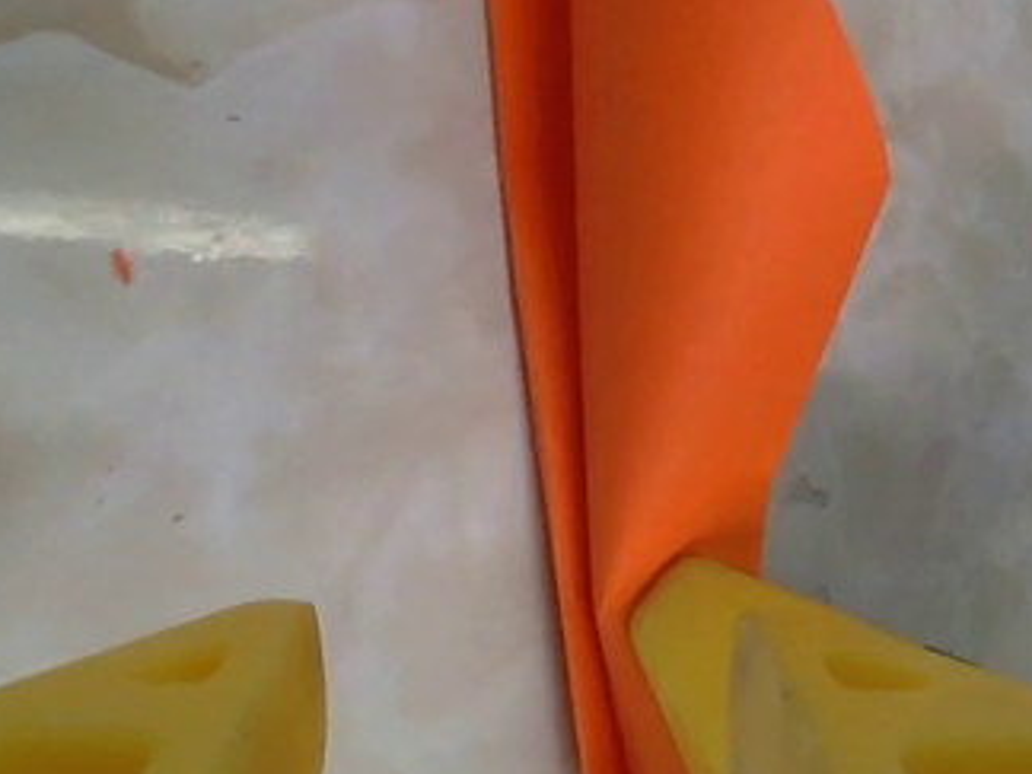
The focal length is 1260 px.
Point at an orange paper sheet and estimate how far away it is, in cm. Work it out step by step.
Location: (692, 173)
Opposite edges: (512, 238), (879, 197)
Span in the image = √((879 - 512)² + (238 - 197)²) = 369 px
Real span ≈ 4.9 cm
Distance = focal length × real span / span in the image = 1260 × 4.9 / 369 = 16.7 cm
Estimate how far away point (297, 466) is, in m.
0.152
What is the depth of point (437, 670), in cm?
16.9
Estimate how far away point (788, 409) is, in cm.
17.3
